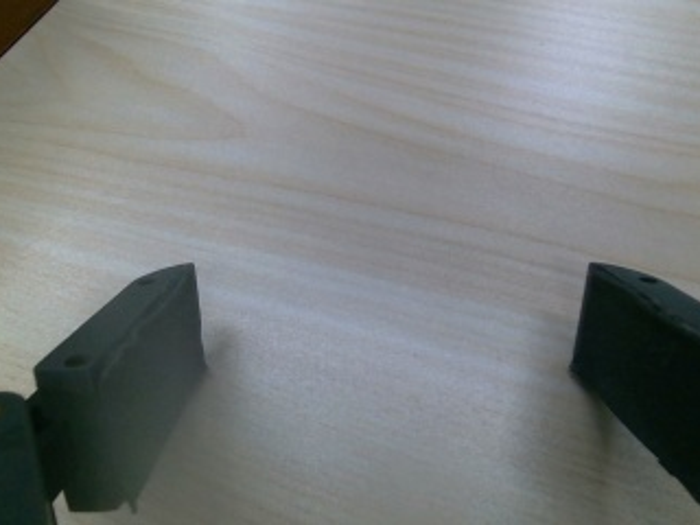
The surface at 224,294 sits 11.0 cm from the camera.
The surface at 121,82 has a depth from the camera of 14.3 cm.
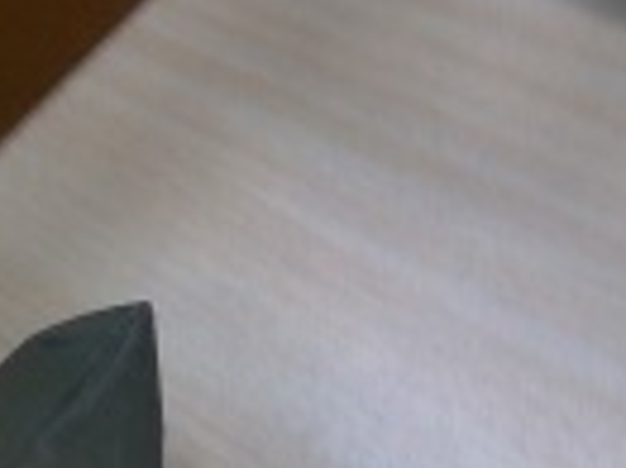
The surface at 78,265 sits 12.8 cm from the camera.
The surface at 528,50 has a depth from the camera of 13.5 cm.
